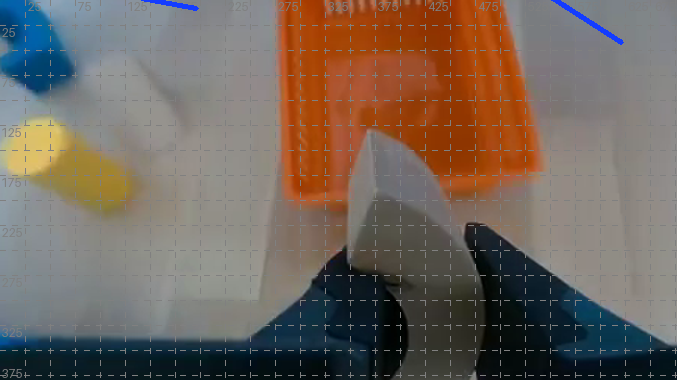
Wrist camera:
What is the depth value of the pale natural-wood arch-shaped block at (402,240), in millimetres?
about 78 mm
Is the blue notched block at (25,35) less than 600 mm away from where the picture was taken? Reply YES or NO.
YES
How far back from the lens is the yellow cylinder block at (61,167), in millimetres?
about 237 mm
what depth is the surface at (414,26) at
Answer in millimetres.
about 280 mm
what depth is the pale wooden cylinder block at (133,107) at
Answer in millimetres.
about 300 mm
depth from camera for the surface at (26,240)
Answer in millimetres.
about 285 mm
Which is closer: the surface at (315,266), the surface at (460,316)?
the surface at (460,316)
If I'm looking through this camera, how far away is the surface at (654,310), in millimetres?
about 209 mm
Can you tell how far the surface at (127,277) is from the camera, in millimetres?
about 266 mm
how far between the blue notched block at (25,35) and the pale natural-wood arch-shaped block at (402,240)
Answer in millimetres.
about 315 mm
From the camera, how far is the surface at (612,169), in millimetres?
about 232 mm
